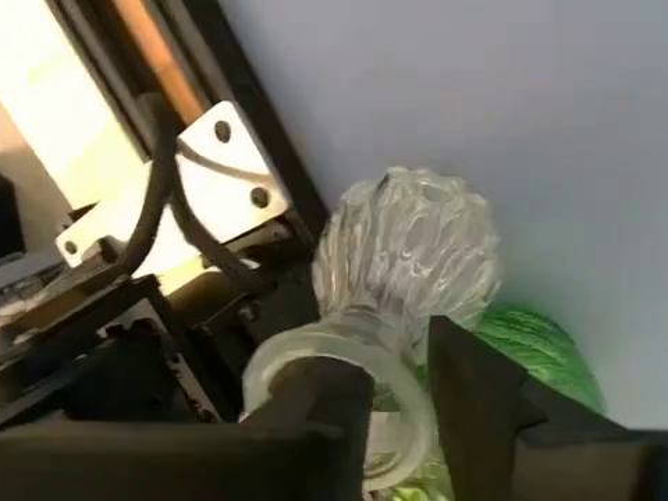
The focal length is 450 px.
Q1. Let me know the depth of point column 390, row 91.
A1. ~16.3 centimetres.

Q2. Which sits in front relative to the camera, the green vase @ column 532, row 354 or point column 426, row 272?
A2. Point column 426, row 272.

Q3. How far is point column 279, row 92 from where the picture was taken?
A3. ~18.7 centimetres.

